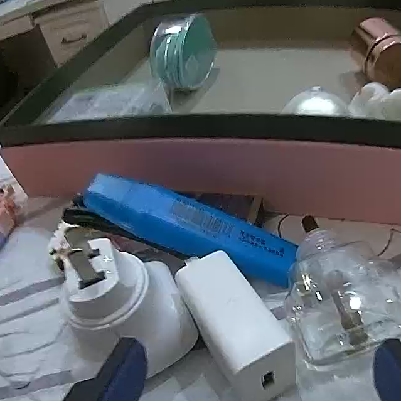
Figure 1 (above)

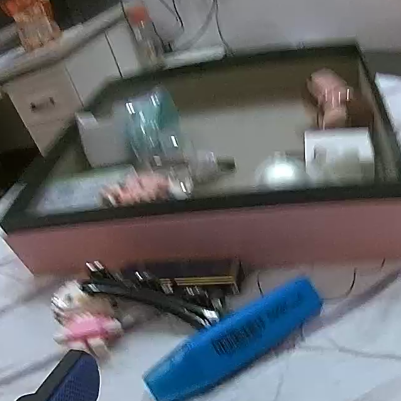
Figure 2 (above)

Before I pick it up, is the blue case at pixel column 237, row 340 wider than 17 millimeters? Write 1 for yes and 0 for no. 1
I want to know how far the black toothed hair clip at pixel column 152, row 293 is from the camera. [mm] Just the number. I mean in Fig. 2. 214
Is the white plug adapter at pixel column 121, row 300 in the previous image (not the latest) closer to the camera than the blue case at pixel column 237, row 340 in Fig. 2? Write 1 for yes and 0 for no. 1
